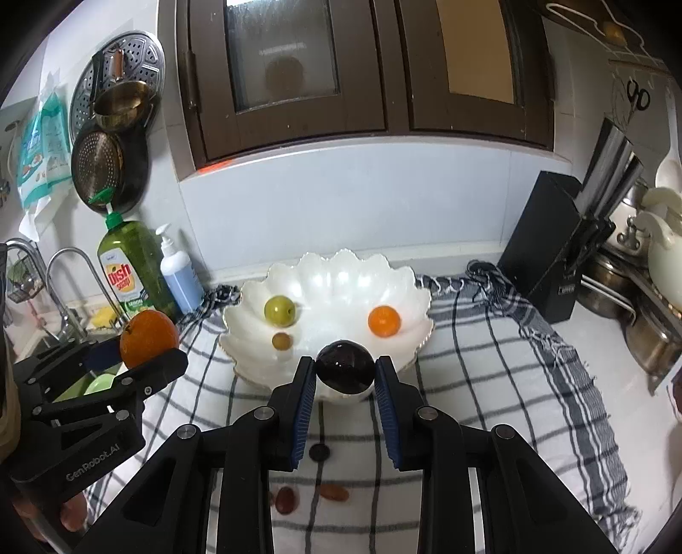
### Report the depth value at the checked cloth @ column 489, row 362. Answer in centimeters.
31.4 centimeters.

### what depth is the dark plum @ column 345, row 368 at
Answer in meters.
0.116 meters.

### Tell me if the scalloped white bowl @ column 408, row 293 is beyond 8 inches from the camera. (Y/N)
Y.

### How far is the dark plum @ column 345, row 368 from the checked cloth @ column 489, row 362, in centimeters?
28.7 centimeters.

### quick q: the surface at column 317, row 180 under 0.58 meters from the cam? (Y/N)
Y.

